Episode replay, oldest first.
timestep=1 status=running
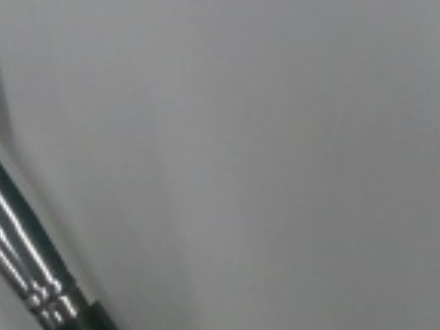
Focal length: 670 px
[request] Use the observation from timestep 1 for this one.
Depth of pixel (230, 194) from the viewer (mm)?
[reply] Maybe 181 mm.
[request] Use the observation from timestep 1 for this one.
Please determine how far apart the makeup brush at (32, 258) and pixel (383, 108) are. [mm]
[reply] Just about 104 mm.
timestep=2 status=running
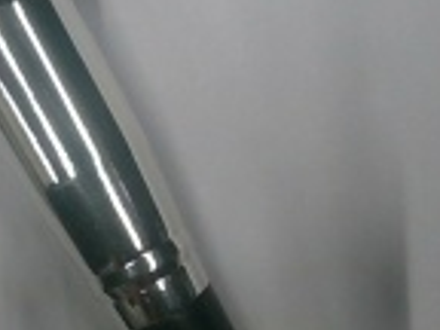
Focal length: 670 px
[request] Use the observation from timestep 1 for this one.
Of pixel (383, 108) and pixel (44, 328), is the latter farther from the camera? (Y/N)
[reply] N
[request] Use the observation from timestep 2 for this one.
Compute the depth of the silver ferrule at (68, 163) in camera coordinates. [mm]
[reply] 99 mm.
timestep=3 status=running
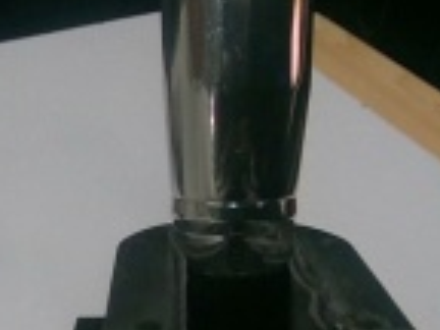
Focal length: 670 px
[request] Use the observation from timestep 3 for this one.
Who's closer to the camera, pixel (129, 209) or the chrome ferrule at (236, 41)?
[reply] Should be the chrome ferrule at (236, 41).
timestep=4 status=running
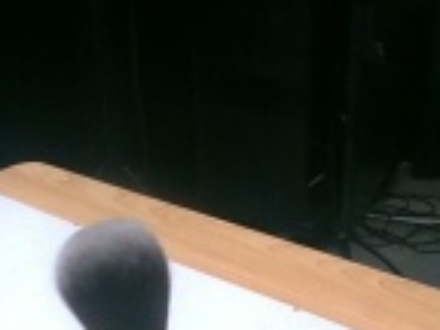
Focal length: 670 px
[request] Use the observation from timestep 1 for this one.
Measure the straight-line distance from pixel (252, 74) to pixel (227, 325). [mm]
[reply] Approximately 69 mm.
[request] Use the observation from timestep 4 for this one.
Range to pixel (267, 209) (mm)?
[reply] About 1732 mm from the camera.
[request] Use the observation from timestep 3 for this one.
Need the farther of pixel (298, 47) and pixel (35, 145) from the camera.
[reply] That would be pixel (35, 145).
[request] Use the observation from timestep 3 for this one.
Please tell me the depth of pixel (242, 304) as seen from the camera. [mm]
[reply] 80 mm.
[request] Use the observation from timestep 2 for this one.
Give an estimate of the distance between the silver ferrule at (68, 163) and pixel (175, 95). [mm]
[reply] Somewhere around 24 mm.
